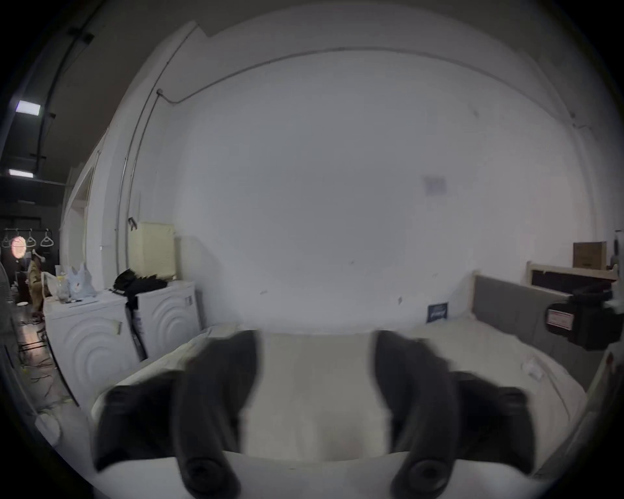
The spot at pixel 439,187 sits 43.5 inches from the camera.
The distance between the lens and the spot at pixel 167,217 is 64.4 inches.
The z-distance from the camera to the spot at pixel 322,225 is 50.7 inches.
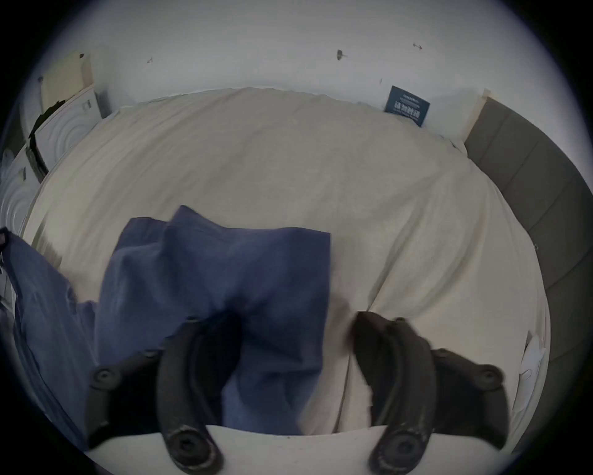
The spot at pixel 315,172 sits 6.9 inches from the camera.
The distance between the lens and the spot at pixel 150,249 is 4.4 inches.
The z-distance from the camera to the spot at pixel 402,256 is 4.9 inches.
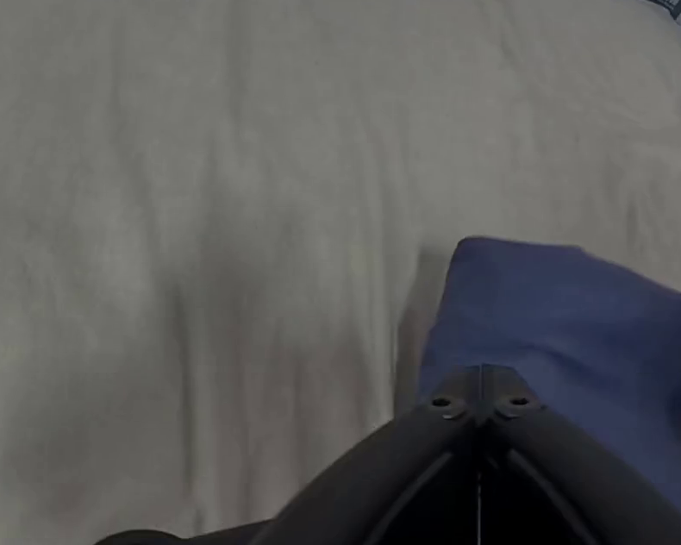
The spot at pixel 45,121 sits 8.8 inches from the camera.
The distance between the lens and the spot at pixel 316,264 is 9.5 inches.
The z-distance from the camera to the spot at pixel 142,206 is 8.8 inches.
